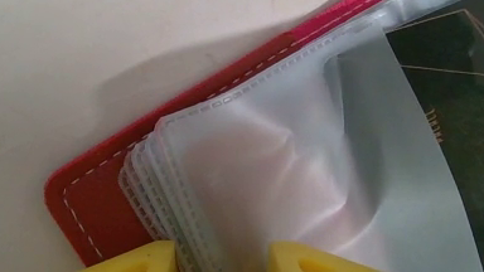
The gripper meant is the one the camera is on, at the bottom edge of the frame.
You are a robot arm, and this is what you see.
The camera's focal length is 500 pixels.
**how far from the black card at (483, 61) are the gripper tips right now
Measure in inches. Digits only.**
2.7

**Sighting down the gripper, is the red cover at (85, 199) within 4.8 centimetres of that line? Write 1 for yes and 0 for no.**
1

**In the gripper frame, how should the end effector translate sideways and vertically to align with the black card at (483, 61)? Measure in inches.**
right: 2.2, up: 1.2

